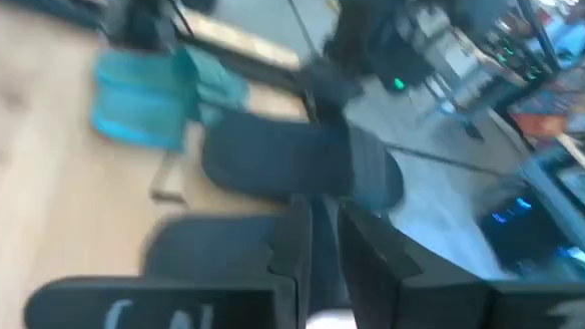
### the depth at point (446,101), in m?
Point (446,101) sits about 3.178 m away.

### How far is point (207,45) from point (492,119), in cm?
About 502.4 cm.

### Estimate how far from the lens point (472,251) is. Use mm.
2414 mm or so.

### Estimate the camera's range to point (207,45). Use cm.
Approximately 67.3 cm.

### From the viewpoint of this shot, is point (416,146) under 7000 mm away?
Yes.

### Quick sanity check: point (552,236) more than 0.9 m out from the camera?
Yes.

